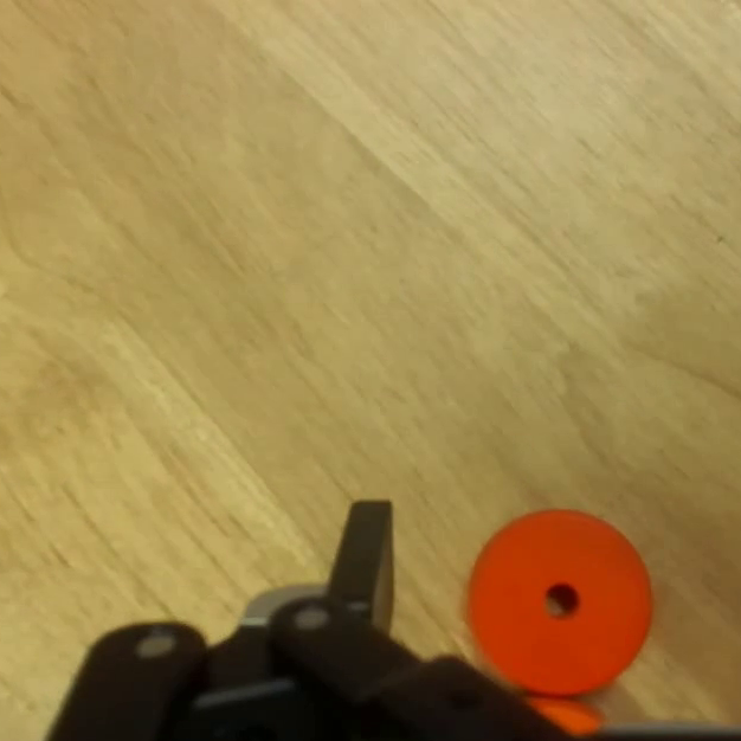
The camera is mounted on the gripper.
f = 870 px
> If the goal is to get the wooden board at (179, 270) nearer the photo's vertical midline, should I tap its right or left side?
left
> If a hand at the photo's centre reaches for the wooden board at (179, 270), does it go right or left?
left
